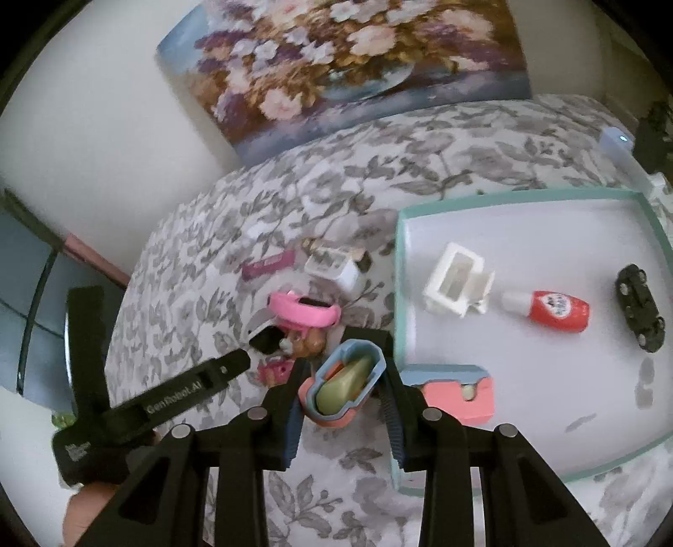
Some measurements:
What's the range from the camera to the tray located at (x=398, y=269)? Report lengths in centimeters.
Roughly 20.2 centimeters.
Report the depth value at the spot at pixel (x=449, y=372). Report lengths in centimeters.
Roughly 14.9 centimeters.
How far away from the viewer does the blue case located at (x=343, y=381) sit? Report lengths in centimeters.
Roughly 9.9 centimeters.
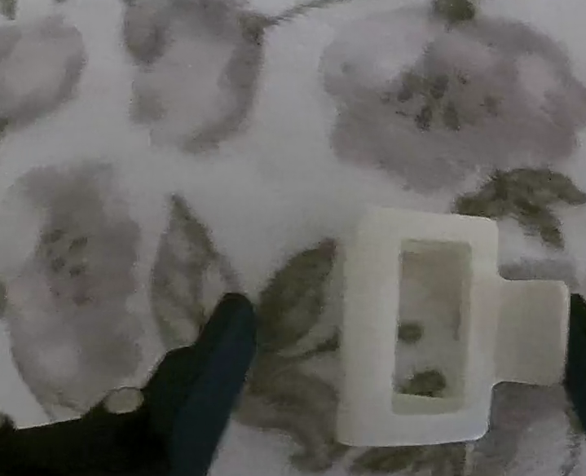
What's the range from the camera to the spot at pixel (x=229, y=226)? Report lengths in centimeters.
Roughly 13.9 centimeters.
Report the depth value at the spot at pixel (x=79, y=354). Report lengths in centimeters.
Roughly 14.4 centimeters.
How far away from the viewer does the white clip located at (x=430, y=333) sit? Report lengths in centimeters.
Roughly 12.5 centimeters.
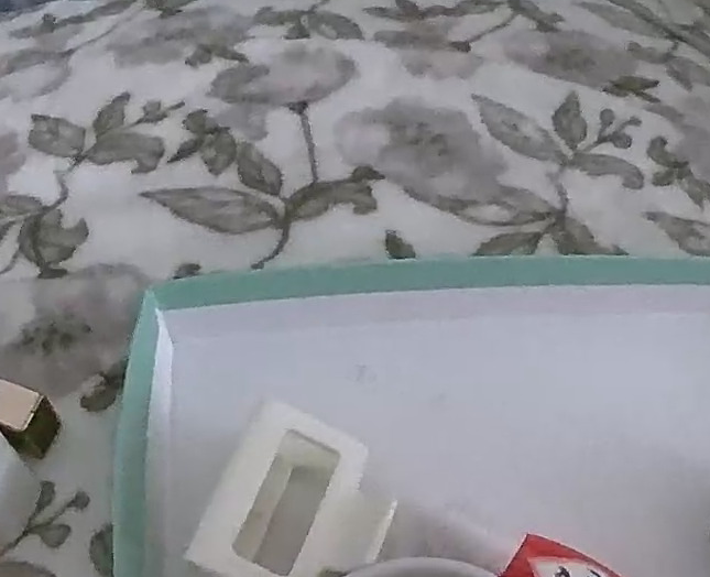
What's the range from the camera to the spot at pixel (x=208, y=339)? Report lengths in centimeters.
Roughly 22.6 centimeters.
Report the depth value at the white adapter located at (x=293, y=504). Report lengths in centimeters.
Roughly 17.1 centimeters.
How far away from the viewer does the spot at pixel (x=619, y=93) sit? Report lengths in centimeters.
Roughly 33.3 centimeters.
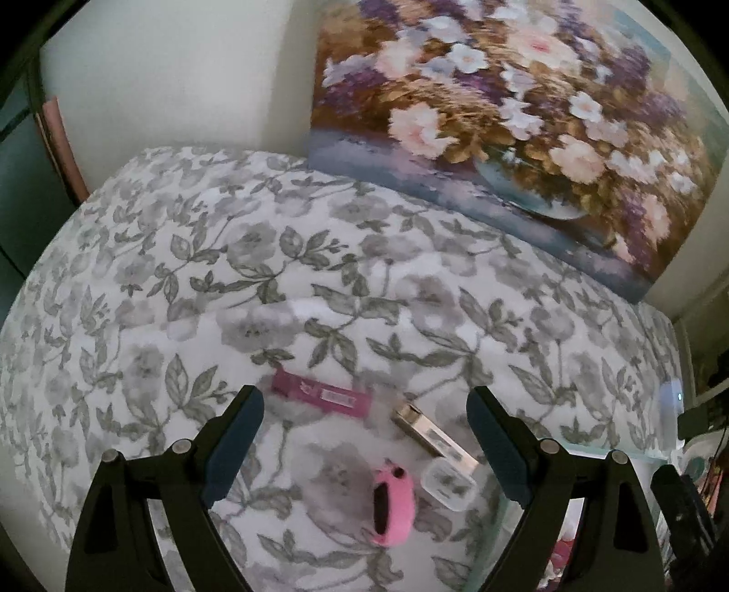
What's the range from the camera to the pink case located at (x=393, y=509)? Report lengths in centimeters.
Roughly 14.1 centimeters.
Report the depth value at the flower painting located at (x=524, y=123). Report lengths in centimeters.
Roughly 23.0 centimeters.
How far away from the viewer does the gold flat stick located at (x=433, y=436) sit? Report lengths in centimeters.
Roughly 19.4 centimeters.
